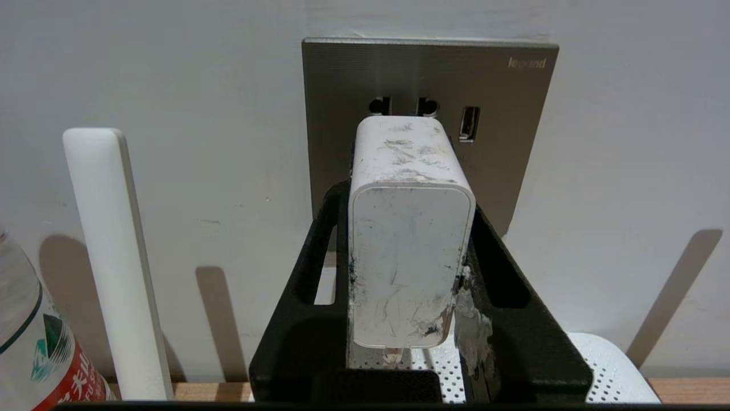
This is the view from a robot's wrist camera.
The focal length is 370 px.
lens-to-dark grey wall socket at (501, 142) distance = 6 in
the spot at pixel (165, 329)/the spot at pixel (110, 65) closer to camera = the spot at pixel (110, 65)
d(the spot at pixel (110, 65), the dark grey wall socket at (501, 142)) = 6 in
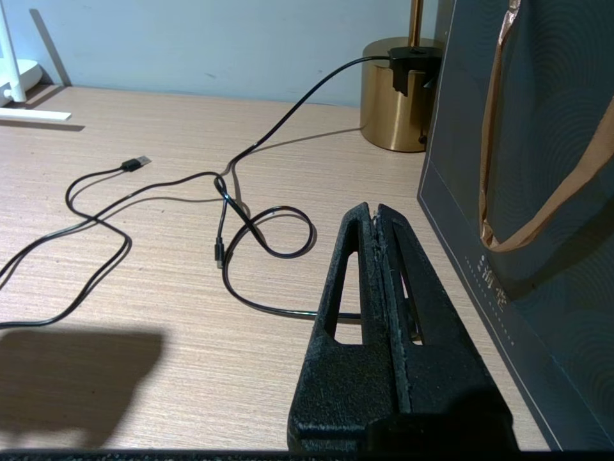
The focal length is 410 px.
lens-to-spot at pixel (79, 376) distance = 12 in
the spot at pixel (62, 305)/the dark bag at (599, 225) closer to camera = the dark bag at (599, 225)
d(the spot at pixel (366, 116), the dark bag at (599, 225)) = 15 in
